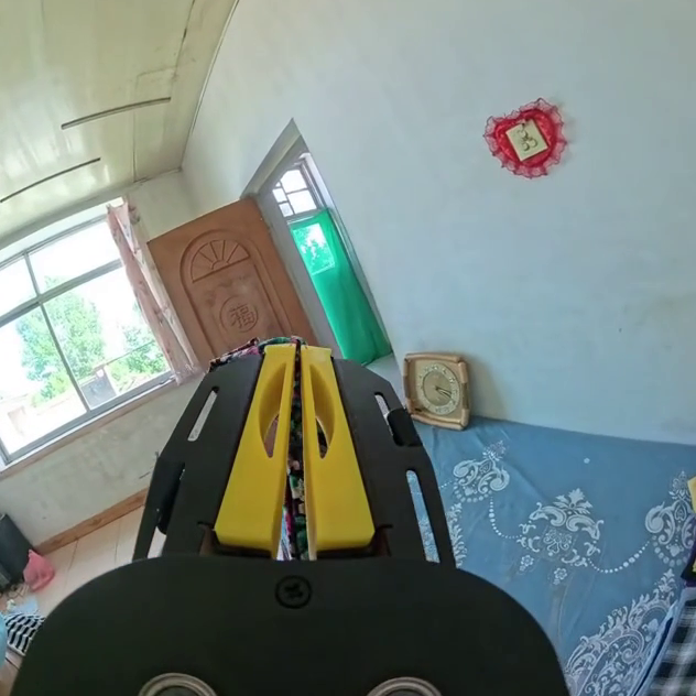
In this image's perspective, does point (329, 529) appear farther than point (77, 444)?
No

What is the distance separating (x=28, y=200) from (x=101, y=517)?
2978mm

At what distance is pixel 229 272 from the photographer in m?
1.916

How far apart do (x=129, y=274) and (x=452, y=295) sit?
2529mm

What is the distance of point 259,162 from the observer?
1.559 m

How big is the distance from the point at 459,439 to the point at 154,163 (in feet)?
10.382

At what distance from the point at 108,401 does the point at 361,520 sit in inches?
128.38

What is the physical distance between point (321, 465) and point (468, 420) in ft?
4.040

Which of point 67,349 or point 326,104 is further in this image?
point 67,349

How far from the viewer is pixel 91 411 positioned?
223.6cm

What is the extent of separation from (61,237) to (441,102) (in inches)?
135.88

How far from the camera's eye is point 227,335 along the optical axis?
1956mm

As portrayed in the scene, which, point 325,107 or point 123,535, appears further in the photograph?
point 123,535

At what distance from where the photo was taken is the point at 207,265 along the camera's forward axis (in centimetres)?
186.5

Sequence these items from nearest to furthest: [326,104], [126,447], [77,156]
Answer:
[326,104], [77,156], [126,447]

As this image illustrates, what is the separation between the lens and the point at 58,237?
2.086 m

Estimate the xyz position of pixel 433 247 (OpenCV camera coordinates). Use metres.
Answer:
(0.305, -0.346, 1.040)

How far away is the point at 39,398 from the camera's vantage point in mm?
1942

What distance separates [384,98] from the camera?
85.4cm

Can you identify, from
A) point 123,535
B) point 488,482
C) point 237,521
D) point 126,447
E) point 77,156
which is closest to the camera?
point 237,521

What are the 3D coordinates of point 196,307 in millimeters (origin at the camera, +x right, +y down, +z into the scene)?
(-1000, -276, 1877)

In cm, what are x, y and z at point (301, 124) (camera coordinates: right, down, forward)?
(-16.9, -101.3, 118.6)

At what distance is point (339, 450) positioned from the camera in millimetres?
78
